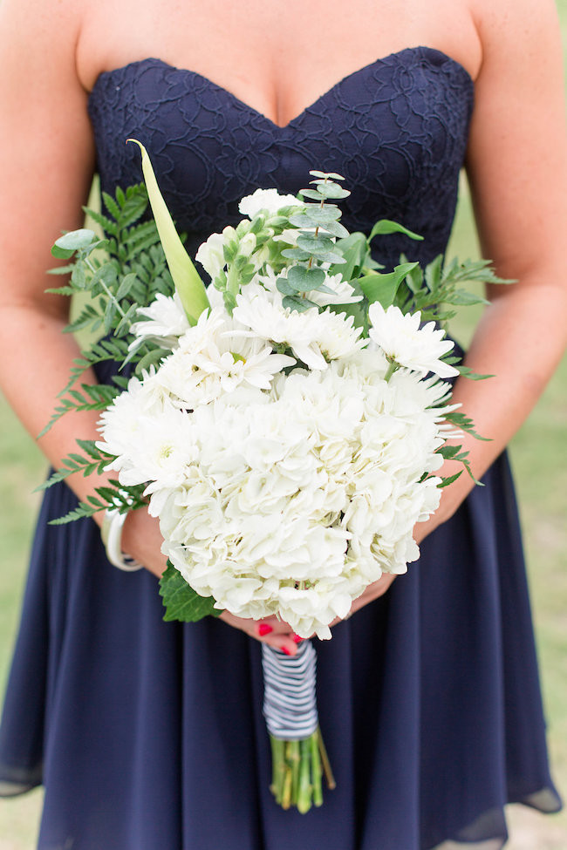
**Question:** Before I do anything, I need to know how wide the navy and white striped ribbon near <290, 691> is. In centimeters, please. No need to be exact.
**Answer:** 4 centimeters

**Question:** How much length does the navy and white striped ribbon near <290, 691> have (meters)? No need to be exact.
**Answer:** 0.08 meters

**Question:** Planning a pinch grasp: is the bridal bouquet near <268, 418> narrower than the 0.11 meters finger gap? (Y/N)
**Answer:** N

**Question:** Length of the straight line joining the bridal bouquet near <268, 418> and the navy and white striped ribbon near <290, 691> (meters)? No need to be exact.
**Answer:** 0.31 meters

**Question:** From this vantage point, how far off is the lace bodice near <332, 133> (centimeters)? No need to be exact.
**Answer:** 92 centimeters

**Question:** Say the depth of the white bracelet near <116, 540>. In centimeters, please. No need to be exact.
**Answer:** 91 centimeters

